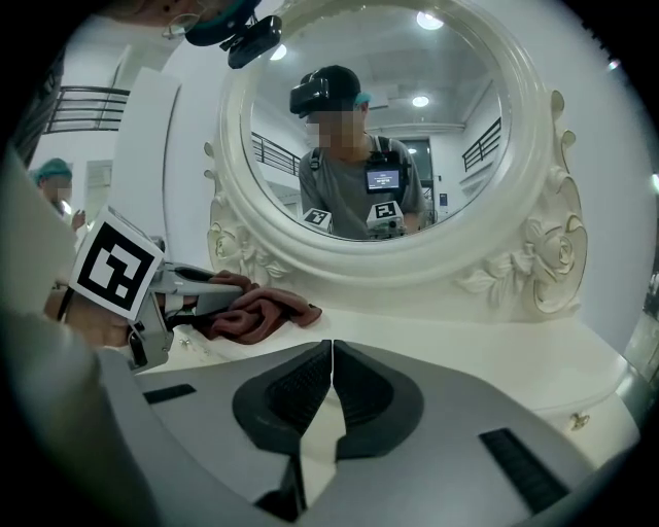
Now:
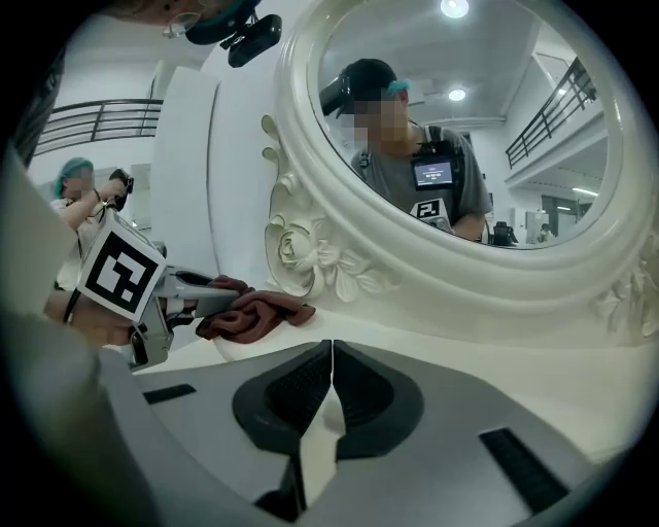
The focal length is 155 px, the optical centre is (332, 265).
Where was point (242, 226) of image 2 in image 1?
[193, 230]
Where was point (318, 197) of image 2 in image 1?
[237, 211]
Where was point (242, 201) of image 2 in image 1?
[193, 207]
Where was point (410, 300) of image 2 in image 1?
[297, 281]
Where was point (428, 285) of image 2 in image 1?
[301, 269]
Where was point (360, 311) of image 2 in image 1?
hidden
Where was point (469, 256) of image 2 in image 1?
[319, 249]
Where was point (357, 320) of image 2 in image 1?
hidden
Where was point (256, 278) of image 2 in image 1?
hidden
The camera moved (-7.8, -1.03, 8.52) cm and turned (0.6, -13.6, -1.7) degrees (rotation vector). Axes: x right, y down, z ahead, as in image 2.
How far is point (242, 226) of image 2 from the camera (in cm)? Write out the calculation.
Match in image 1: (193, 230)
Lens distortion: too large to triangulate
Depth by eye ≈ 40.1 cm
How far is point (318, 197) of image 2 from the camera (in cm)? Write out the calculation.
Match in image 1: (237, 211)
Lens distortion: too large to triangulate
Depth by eye ≈ 16.9 cm
